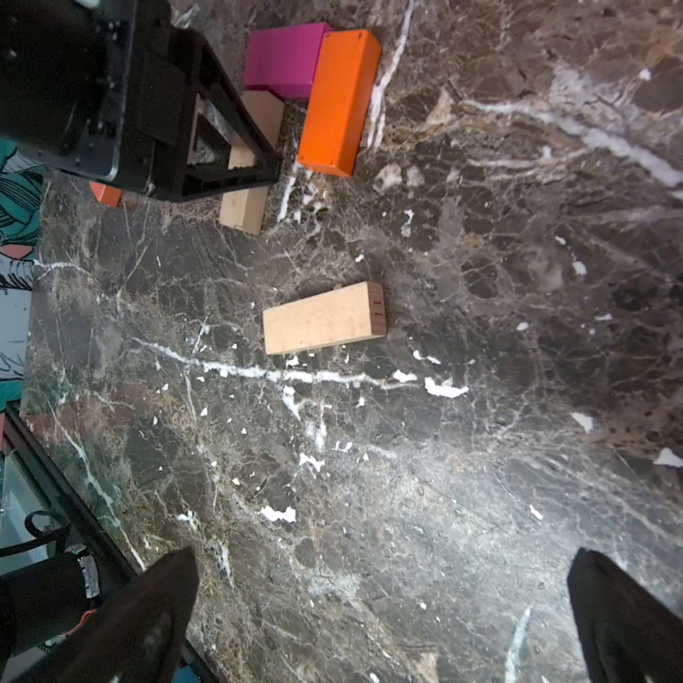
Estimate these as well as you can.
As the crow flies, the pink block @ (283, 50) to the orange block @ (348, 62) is 5 cm.
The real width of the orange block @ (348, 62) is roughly 3 cm.
